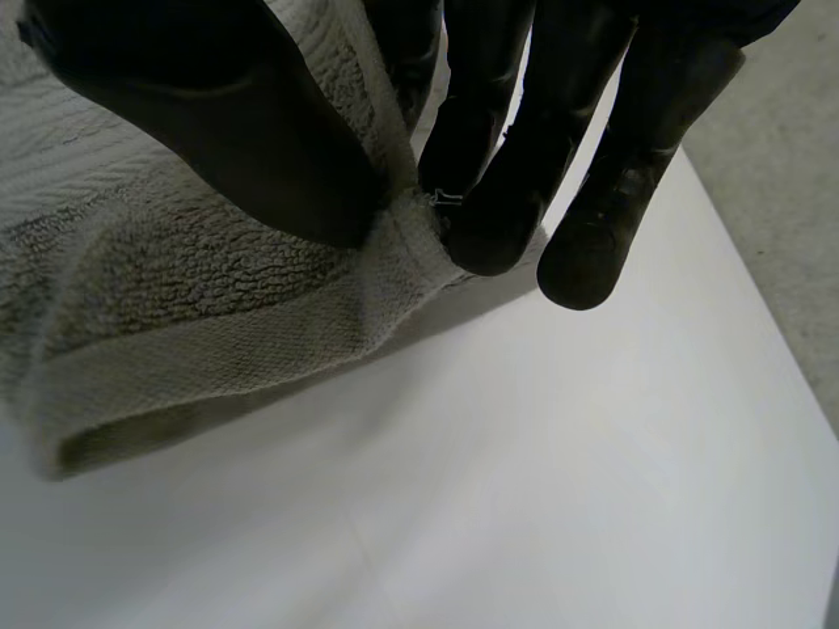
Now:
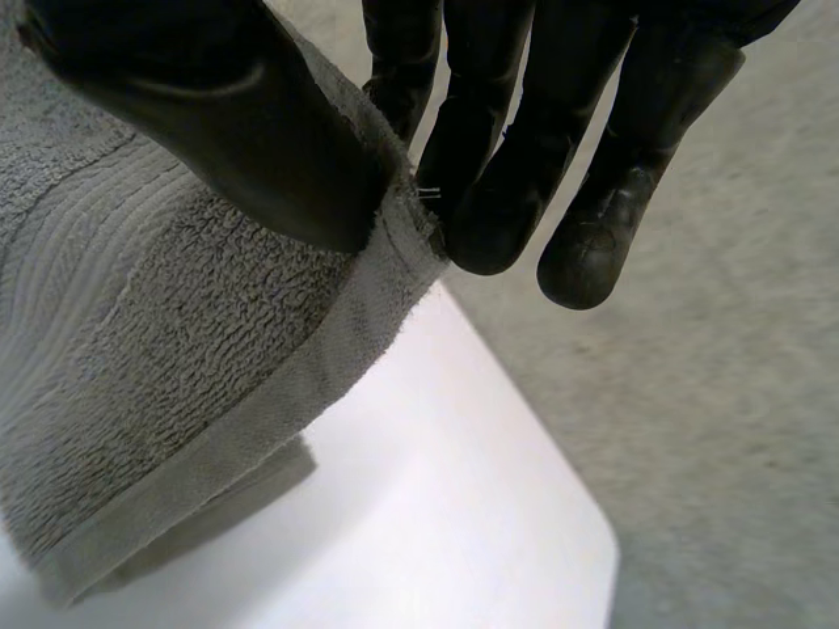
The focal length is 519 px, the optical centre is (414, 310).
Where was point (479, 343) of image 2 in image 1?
[707, 204]
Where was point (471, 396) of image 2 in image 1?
[693, 270]
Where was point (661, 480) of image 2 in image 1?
out of view
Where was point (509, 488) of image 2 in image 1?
[733, 394]
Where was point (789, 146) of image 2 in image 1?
out of view
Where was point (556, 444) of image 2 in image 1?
[789, 346]
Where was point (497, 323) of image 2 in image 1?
[739, 178]
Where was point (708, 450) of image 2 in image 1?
out of view
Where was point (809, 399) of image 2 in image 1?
out of view
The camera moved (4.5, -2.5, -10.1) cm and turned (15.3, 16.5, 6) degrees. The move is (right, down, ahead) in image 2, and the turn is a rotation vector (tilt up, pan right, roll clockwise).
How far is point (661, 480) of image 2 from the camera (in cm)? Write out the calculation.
Match in image 1: out of view, so can't triangulate
Estimated depth ≈ 65.4 cm
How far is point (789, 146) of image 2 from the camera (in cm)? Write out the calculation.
Match in image 1: out of view, so can't triangulate
Estimated depth ≈ 55.3 cm
